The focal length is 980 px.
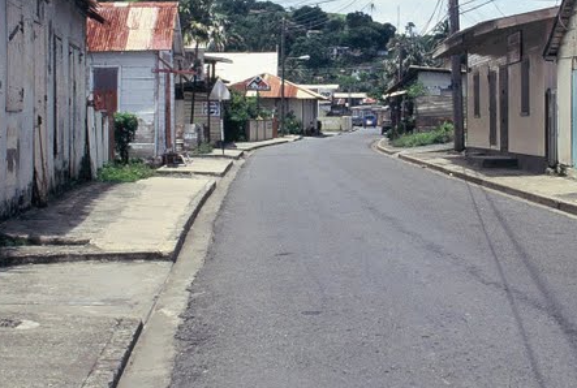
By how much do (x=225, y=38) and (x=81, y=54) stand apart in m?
56.8

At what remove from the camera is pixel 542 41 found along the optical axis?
2331cm

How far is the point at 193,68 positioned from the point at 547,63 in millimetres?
20223

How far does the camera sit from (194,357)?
6.68 m

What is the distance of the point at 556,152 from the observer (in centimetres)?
2237

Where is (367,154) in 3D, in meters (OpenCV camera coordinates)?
(3.07, -1.54, 37.81)

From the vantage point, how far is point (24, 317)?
760cm

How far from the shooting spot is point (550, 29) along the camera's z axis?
882 inches

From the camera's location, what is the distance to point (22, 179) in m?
13.9

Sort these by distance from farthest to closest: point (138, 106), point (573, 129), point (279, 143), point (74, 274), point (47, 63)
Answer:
point (279, 143) → point (138, 106) → point (573, 129) → point (47, 63) → point (74, 274)

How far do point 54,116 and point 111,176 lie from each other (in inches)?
179

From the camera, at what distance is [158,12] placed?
32348mm

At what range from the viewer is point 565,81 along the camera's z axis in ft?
70.2

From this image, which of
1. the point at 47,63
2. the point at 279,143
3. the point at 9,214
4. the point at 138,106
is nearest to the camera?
the point at 9,214

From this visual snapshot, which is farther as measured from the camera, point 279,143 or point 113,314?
point 279,143

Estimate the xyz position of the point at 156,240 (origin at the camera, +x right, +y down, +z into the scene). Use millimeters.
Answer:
(-1544, 535, 11760)

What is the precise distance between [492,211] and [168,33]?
18516mm

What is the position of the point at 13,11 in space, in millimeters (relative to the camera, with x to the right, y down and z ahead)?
(-3689, -2468, 13304)

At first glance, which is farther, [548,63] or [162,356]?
[548,63]

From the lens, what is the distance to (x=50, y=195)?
15.9 meters

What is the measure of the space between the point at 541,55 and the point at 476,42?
5.09 m

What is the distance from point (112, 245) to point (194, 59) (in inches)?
1242

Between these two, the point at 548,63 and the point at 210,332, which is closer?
the point at 210,332
